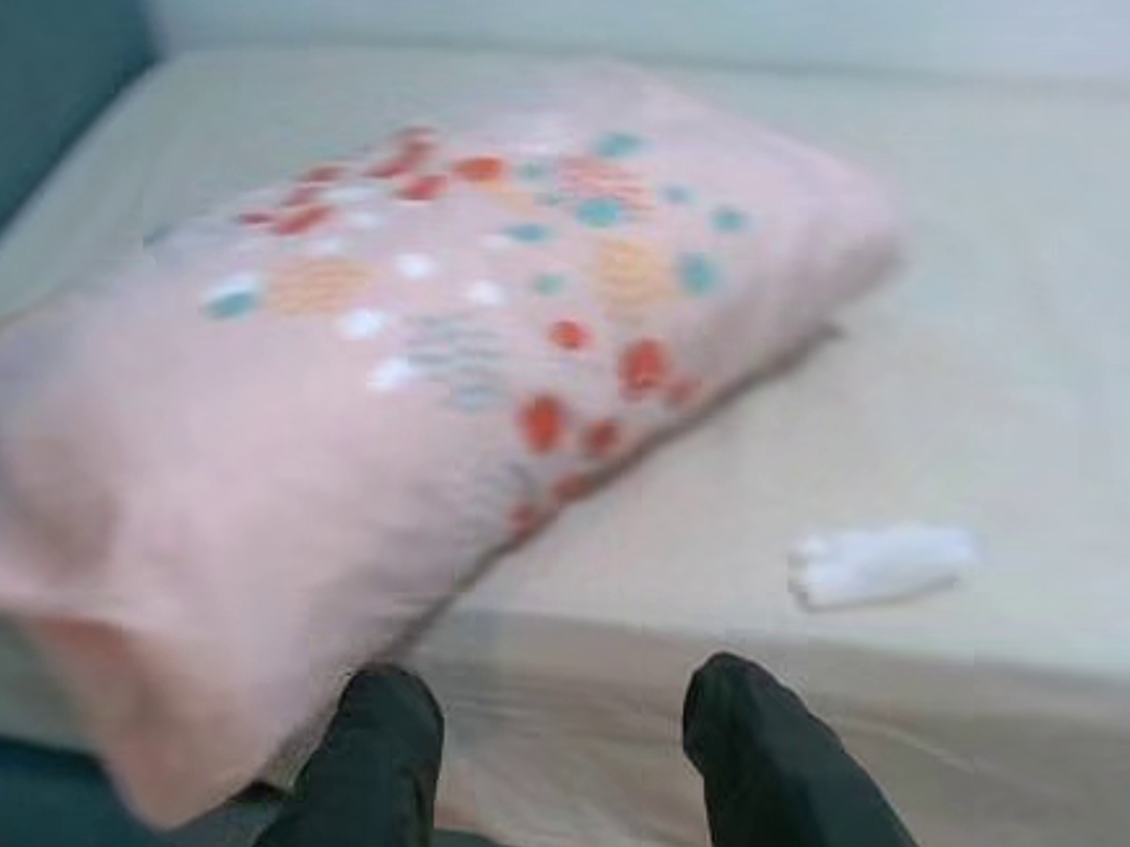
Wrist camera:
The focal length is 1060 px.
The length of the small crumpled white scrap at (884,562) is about 11.3 centimeters.
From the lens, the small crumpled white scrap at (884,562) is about 61.0 centimeters away.
